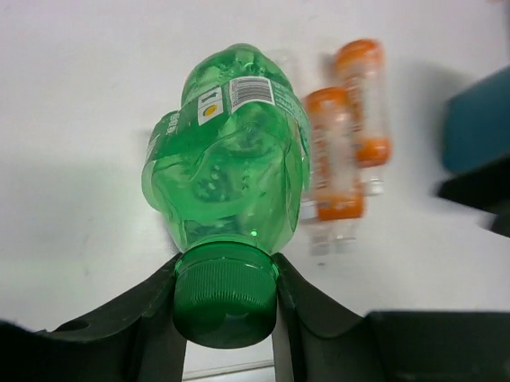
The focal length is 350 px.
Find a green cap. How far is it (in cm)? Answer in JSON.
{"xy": [226, 287], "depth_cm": 9.9}
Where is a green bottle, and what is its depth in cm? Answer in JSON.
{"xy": [226, 171], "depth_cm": 11.9}
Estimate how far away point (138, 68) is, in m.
0.40
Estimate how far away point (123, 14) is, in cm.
40.1
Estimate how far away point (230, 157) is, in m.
0.12
